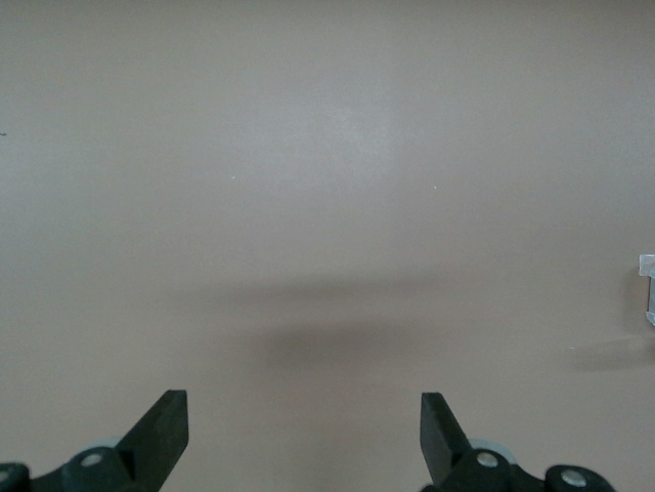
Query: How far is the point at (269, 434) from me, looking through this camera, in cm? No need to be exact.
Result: Close to 58 cm.
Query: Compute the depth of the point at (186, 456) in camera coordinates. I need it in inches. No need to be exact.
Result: 23 in or so.
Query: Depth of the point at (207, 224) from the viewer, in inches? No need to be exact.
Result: The point at (207, 224) sits about 22 in away.
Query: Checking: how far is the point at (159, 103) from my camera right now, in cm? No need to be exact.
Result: That's 53 cm.
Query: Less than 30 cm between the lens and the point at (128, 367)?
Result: no
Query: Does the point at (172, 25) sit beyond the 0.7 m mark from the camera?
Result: no
